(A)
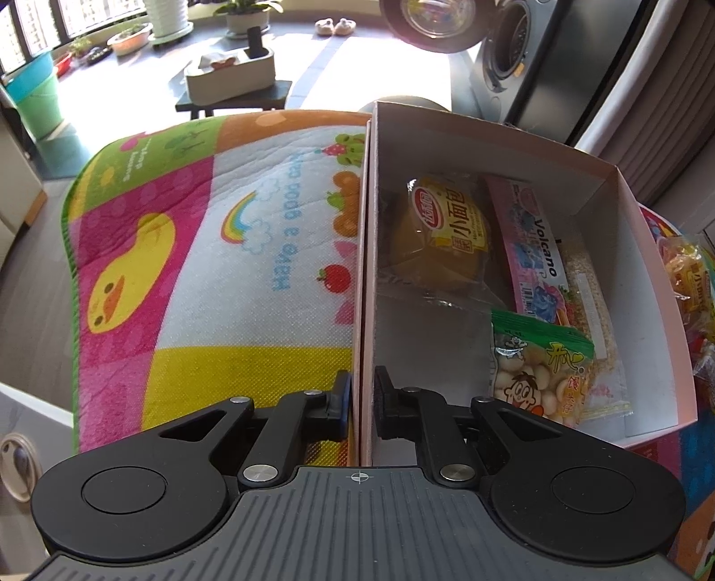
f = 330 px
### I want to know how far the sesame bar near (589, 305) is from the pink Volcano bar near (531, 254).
Approximately 2.1 in.

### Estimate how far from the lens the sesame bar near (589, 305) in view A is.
Approximately 7.4 in.

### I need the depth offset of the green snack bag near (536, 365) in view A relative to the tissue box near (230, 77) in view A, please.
Approximately -18.8 in.

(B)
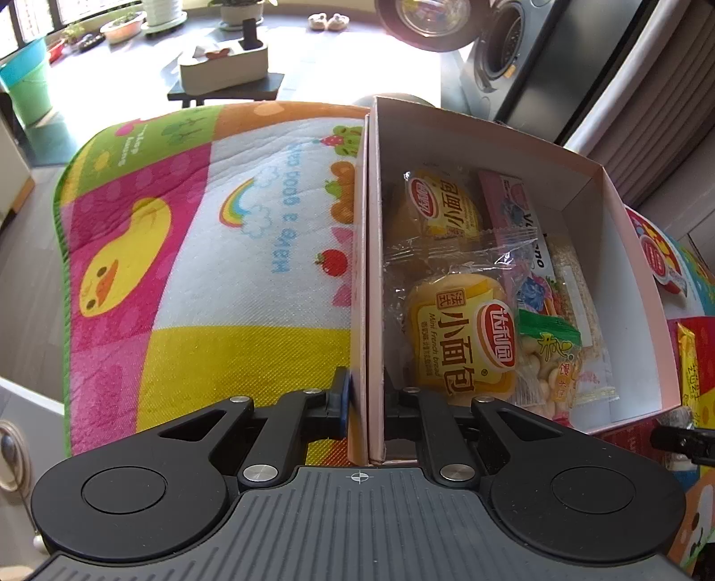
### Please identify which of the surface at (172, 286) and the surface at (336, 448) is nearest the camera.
The surface at (336, 448).

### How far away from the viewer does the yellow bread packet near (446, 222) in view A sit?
Approximately 7.1 in.

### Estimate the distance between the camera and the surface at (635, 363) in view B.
Approximately 6.3 in.

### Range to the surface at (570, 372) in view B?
Approximately 6.3 in.

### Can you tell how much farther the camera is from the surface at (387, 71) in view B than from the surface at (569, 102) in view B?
Approximately 28.5 in.

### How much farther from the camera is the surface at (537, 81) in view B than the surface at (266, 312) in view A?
17.1 in.

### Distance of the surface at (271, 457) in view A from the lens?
Approximately 2.6 in.

